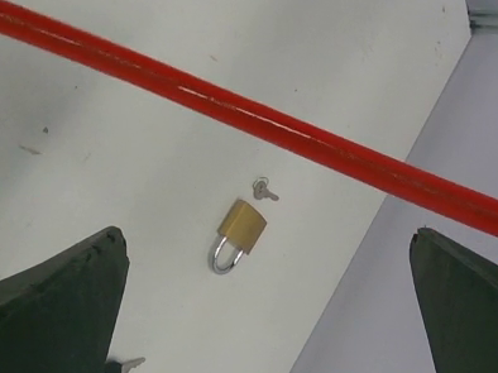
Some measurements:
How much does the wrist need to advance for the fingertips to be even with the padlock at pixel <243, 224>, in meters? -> For the fingertips to be even with the padlock at pixel <243, 224>, the arm must advance 0.190m.
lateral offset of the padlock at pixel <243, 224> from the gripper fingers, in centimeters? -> The arm's lateral step to align the jaws with the padlock at pixel <243, 224> is 3.0cm left.
